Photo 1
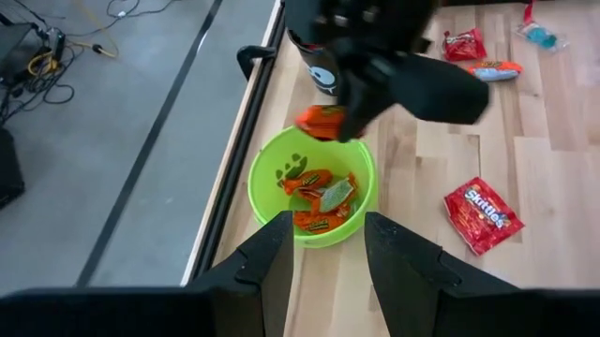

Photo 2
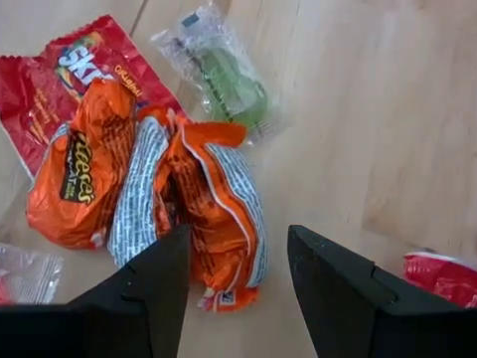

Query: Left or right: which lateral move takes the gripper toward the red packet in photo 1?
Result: Right
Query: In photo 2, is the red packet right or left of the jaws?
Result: Left
